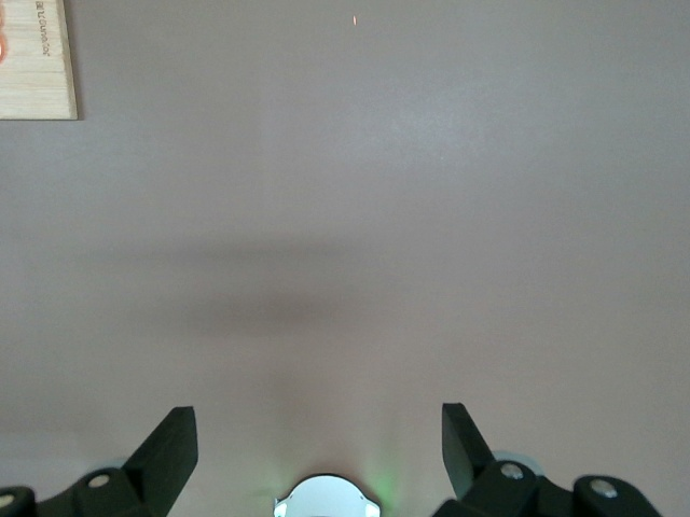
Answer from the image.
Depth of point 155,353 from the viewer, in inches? 27.8 inches.
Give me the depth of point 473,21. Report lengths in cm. 58.1 centimeters.
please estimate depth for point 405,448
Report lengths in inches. 28.7 inches.
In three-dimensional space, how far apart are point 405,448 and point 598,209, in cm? 50.5 centimeters.
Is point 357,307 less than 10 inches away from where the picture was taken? No.
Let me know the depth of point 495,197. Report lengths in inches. 24.9 inches.
